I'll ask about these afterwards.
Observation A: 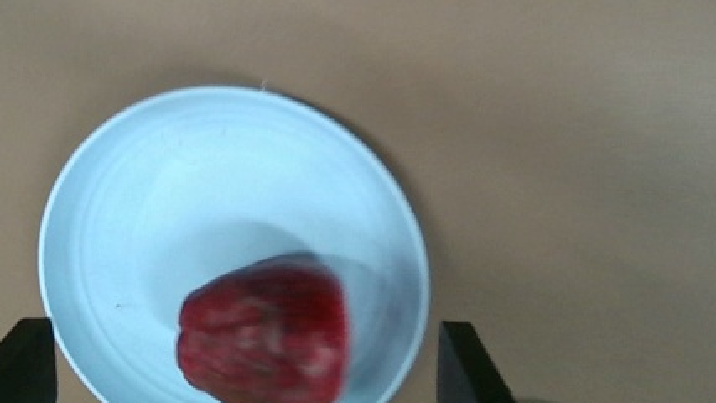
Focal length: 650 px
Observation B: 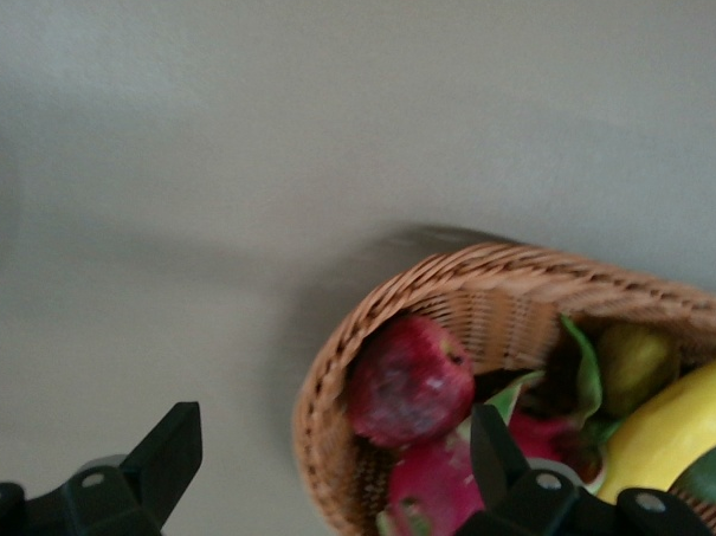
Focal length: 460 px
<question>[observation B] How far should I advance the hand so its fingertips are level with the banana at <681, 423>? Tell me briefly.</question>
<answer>Roughly 0.095 m ahead of the tips.</answer>
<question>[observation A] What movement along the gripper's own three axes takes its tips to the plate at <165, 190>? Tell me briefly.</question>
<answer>To get to the plate at <165, 190>: 0.054 m left, 0.006 m up and 0.177 m forward.</answer>
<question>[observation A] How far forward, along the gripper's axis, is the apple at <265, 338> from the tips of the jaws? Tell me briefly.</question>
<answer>0.121 m forward.</answer>
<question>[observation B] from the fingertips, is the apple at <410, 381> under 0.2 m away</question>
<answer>yes</answer>
